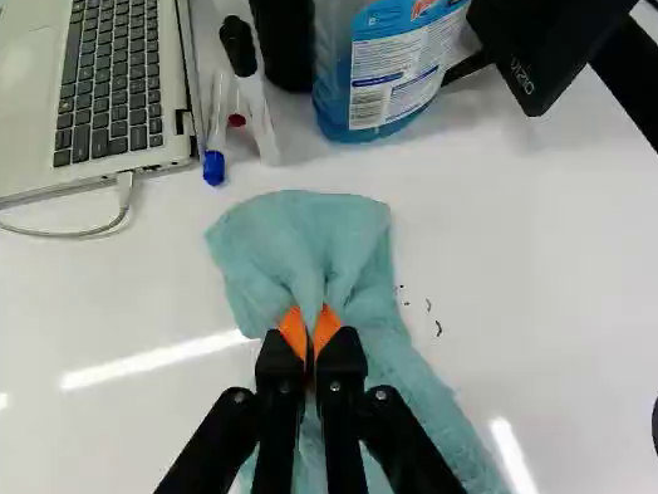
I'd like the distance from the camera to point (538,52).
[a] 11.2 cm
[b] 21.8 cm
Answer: [b] 21.8 cm
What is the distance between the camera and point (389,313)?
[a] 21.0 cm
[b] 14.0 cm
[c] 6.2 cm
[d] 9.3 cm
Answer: [a] 21.0 cm
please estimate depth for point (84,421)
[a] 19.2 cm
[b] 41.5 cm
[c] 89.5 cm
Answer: [a] 19.2 cm
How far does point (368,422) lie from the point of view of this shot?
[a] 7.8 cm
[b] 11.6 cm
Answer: [b] 11.6 cm
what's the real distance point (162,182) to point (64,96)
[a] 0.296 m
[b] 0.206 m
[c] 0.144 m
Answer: [c] 0.144 m
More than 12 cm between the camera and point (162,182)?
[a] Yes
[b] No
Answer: [a] Yes
